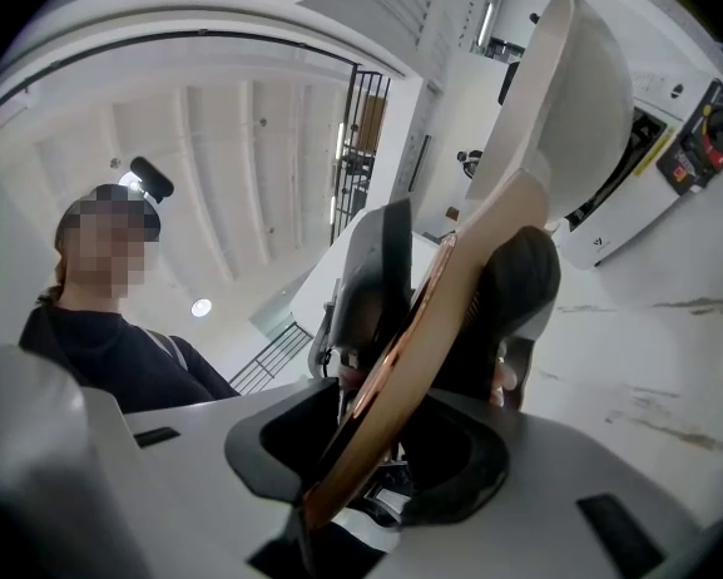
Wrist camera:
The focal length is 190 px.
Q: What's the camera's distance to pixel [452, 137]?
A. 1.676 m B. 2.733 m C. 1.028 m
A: B
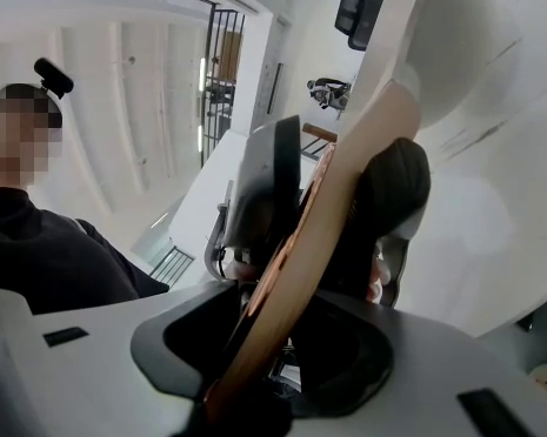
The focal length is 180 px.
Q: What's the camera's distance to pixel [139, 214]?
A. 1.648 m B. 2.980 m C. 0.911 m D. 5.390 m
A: D
